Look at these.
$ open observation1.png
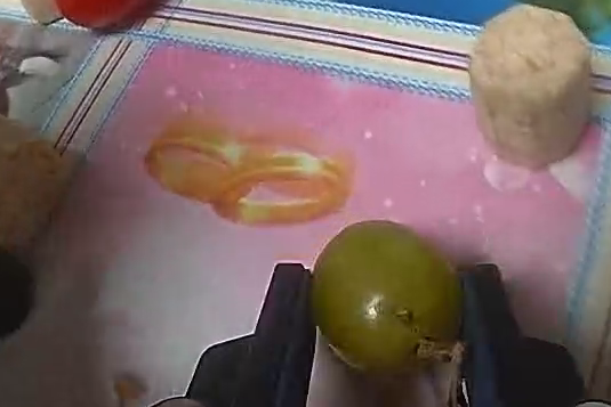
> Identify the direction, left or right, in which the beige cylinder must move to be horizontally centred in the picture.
left
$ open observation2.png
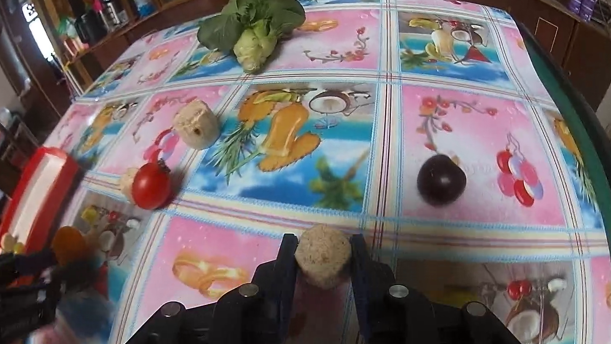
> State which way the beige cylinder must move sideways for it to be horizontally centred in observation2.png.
right
